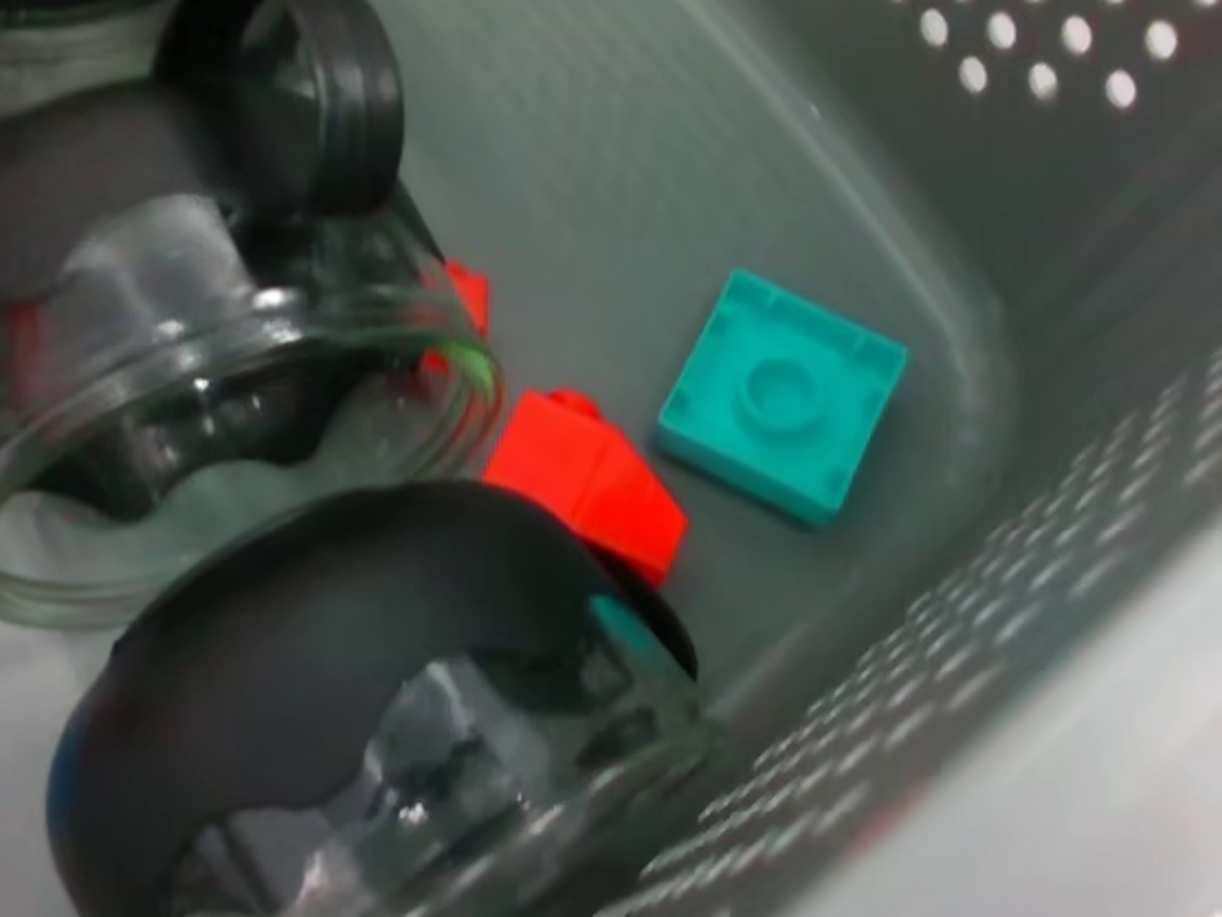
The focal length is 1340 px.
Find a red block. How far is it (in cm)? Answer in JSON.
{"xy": [559, 456], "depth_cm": 20.5}
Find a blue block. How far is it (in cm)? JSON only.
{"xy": [779, 396], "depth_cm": 22.1}
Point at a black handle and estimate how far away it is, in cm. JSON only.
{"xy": [326, 23], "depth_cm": 13.6}
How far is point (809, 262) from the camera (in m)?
0.24
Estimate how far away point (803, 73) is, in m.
0.24
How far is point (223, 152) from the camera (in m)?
0.15
